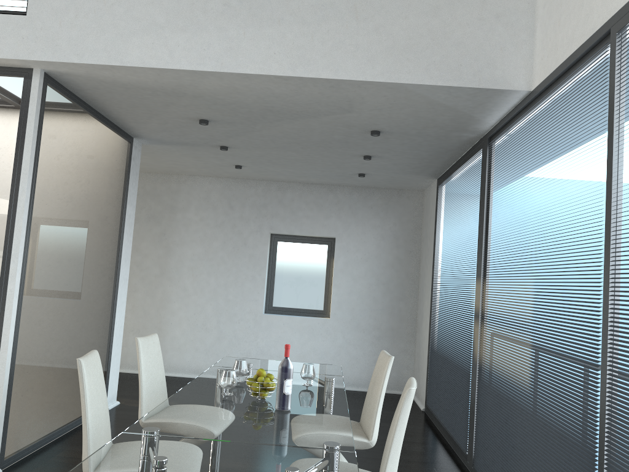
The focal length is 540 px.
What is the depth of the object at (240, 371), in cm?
341.2
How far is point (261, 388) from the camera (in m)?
2.89
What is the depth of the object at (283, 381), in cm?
275.9
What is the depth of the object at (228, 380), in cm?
301.5
